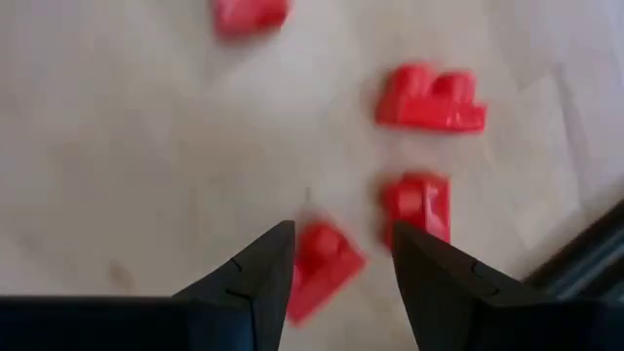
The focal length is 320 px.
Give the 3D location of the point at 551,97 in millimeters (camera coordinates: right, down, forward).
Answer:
(193, -65, 255)

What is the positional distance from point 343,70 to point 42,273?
224 millimetres

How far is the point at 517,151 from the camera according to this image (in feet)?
0.849

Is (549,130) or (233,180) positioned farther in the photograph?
(549,130)

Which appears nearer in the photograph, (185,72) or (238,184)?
(185,72)

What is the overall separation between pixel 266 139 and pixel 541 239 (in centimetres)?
26.7

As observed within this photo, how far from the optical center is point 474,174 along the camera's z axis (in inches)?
9.94

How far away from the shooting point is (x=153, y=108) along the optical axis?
0.183m

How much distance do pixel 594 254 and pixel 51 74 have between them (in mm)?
437

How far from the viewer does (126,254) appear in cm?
19.7

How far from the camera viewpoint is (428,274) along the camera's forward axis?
0.078m

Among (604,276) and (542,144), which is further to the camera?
(604,276)

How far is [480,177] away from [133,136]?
0.828 ft

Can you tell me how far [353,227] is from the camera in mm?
235

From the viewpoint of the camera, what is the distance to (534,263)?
292 millimetres

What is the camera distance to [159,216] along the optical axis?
19.7 centimetres

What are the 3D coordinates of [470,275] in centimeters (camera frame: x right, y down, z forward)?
(3.3, 2.1, 6.7)

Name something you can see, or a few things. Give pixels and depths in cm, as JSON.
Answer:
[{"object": "red block", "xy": [322, 258], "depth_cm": 20.3}]
